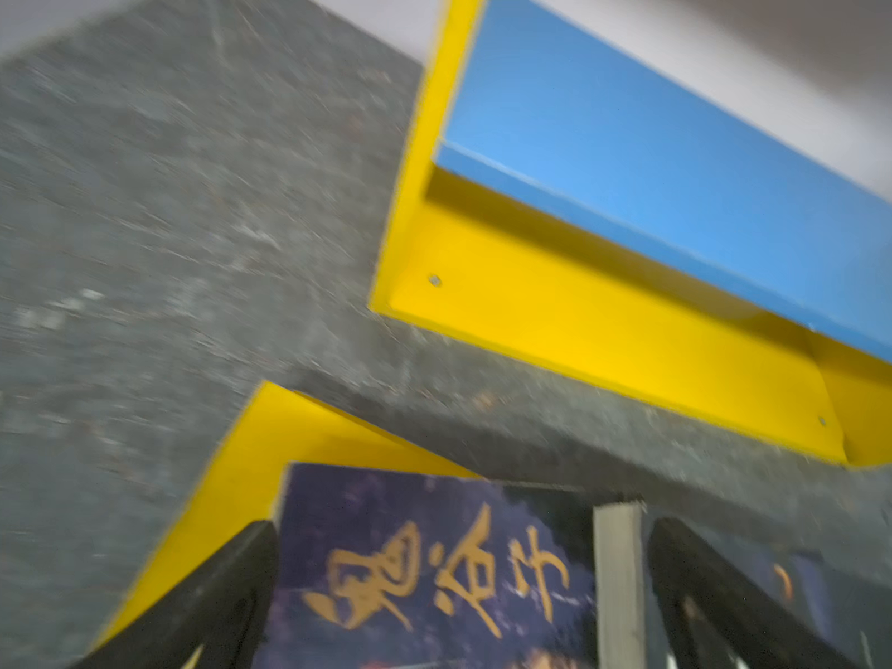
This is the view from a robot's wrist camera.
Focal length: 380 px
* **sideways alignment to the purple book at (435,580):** left 0.007 m
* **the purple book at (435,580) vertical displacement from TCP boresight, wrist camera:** down 0.075 m
